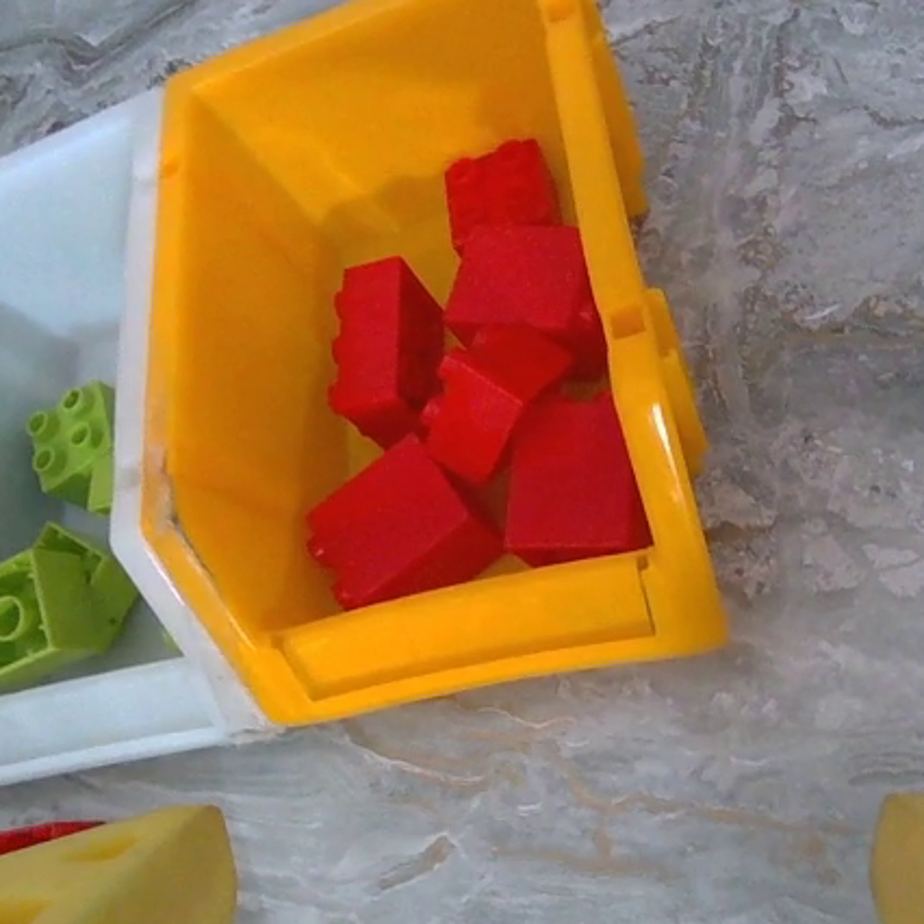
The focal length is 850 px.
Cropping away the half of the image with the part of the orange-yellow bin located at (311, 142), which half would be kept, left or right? right
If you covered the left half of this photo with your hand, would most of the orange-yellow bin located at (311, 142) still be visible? no
